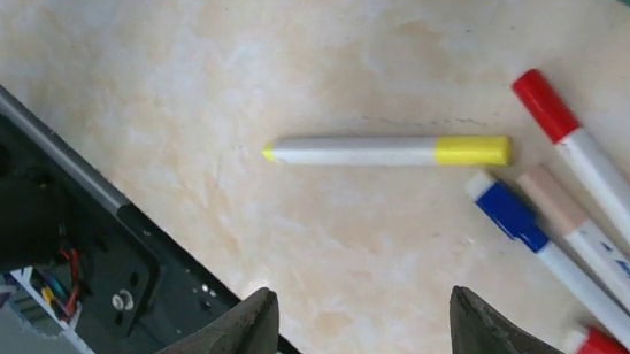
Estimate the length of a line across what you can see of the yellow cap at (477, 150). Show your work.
Real span ≈ 3.3 cm
Edges: (433, 150), (509, 150)
Span in pixels = 509 - 433 = 76 px
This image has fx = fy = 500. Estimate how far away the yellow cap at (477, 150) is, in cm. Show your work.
Depth = focal length × real span / span in pixels = 500 × 3.3 / 76 = 21.7 cm
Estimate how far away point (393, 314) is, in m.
0.25
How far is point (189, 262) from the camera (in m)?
0.31
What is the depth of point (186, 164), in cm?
29.2
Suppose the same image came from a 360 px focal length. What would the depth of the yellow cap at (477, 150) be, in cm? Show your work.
Depth = focal length × real span / span in pixels = 360 × 3.3 / 76 = 15.6 cm
